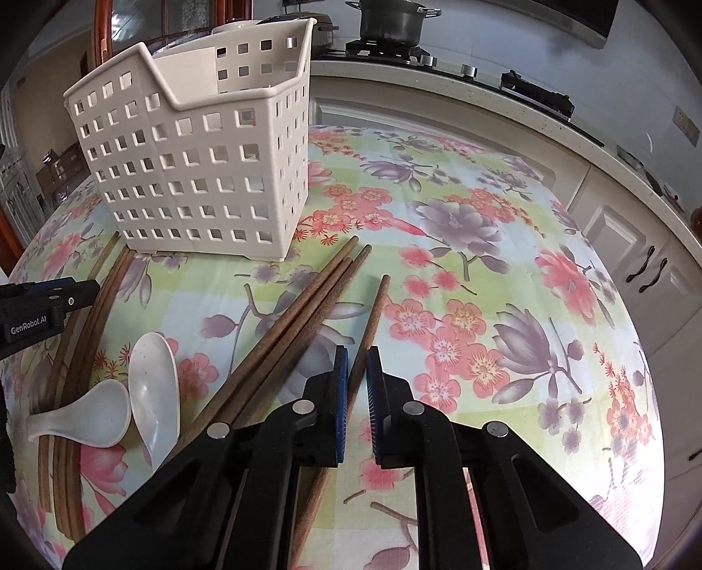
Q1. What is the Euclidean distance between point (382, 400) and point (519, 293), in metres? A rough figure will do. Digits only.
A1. 0.15

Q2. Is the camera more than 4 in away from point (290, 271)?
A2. Yes

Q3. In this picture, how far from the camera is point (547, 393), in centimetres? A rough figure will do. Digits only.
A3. 12

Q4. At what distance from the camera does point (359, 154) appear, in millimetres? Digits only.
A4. 289

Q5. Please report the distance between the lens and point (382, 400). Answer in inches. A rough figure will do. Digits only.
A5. 3

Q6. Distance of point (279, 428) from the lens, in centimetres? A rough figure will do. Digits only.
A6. 6

